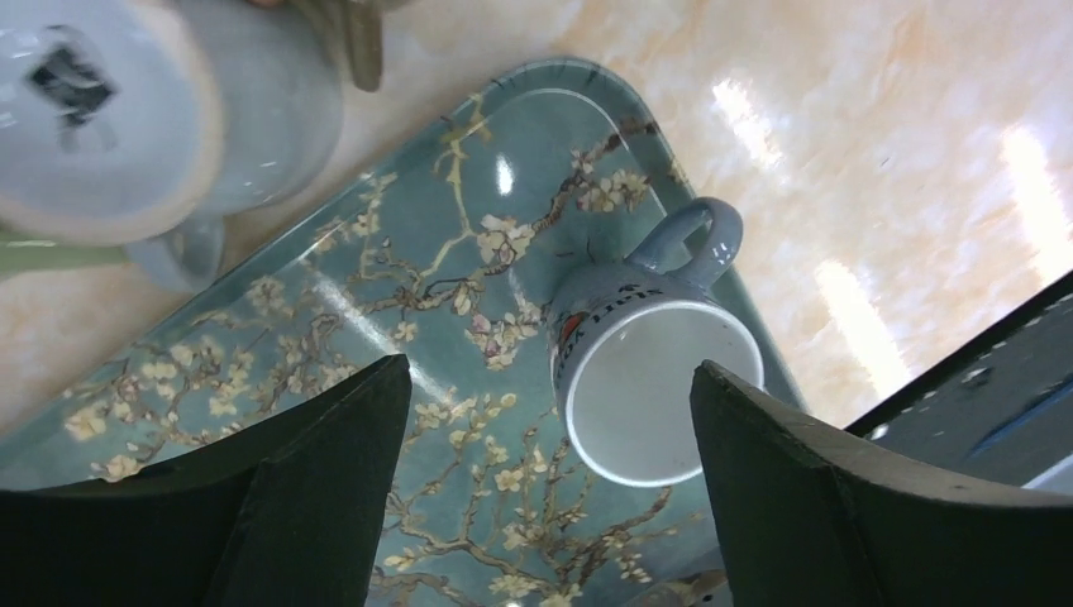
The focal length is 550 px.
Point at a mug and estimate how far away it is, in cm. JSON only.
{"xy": [624, 429], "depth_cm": 18.8}
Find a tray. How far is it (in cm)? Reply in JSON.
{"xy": [530, 186], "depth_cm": 23.4}
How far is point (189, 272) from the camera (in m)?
0.19
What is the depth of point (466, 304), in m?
0.25
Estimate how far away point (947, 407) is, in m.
0.33
